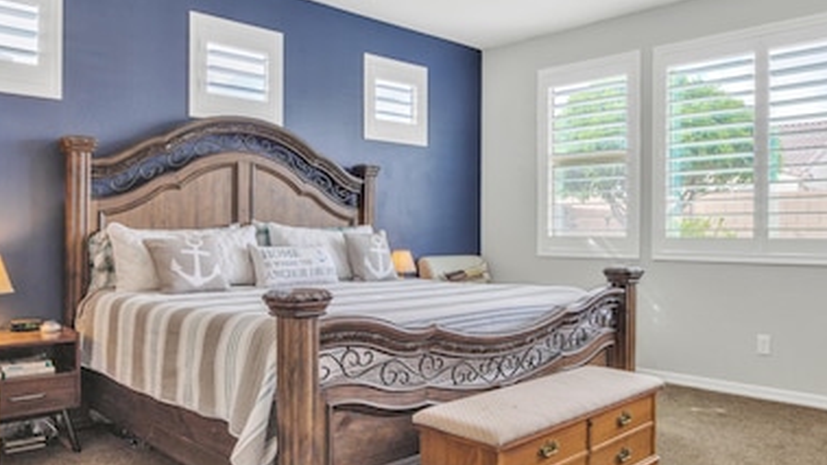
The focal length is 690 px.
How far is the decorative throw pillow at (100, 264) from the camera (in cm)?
376.4
